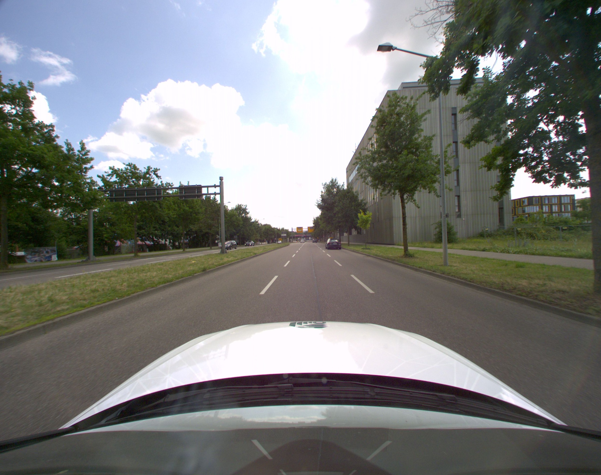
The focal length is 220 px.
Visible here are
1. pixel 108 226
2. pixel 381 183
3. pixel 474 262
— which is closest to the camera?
pixel 474 262

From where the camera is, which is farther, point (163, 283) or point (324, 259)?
point (324, 259)

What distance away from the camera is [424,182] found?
11.5m

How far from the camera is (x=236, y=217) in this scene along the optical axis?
177 feet

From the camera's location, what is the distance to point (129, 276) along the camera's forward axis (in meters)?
8.61

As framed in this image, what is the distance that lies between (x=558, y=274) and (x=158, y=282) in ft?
41.7

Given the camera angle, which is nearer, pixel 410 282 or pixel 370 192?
pixel 410 282

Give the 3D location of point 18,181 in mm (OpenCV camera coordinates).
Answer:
(-18676, -3512, 14686)

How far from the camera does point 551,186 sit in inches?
279

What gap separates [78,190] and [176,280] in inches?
653

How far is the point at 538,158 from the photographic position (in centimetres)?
740

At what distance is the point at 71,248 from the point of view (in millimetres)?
30885

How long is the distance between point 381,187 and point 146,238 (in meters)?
45.2

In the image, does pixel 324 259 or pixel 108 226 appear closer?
pixel 324 259

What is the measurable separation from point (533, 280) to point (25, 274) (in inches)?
978

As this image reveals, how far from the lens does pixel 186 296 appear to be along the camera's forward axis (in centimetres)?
594

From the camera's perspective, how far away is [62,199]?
1711 centimetres

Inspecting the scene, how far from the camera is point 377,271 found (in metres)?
9.57

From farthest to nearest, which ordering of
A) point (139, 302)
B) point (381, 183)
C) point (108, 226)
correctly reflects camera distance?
point (108, 226) → point (381, 183) → point (139, 302)

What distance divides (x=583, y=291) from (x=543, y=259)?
8042mm

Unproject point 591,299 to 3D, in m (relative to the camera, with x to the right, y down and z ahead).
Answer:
(5.65, 1.23, 4.43)

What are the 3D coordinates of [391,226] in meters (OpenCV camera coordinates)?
(13.50, -1.48, 35.16)

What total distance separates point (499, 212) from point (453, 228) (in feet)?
39.2
